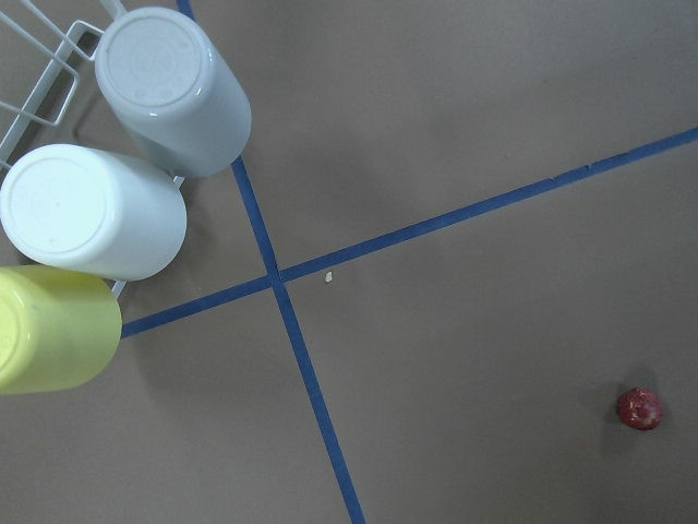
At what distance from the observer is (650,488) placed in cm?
39.1

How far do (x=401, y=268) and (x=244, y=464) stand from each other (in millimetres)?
191

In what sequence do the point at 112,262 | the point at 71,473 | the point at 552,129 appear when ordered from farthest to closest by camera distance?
the point at 552,129 > the point at 71,473 > the point at 112,262

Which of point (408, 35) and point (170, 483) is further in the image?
point (408, 35)

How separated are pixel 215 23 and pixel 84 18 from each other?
0.339 feet

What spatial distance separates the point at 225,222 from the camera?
39.7 centimetres

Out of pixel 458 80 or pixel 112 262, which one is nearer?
pixel 112 262

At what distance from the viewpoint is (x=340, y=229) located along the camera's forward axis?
0.400m

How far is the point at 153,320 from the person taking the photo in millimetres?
388

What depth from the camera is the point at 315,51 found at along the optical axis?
410 mm

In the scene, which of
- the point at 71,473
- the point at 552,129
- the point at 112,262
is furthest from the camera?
the point at 552,129

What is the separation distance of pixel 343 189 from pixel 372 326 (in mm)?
111

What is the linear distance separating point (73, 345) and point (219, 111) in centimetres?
14.4

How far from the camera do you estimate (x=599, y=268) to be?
1.329ft

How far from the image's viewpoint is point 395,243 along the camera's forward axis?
0.401m

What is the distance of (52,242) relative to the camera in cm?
23.9

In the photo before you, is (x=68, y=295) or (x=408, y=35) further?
(x=408, y=35)

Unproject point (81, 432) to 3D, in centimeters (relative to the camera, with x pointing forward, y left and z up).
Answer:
(37.7, 20.0, -12.5)

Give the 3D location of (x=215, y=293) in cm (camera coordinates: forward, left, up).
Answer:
(39.2, 10.3, -2.2)

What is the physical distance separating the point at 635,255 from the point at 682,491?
186 mm

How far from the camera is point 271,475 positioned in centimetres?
38.0

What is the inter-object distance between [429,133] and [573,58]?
0.138 meters

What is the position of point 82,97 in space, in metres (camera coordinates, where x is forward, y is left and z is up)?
(0.397, 0.210, 0.131)
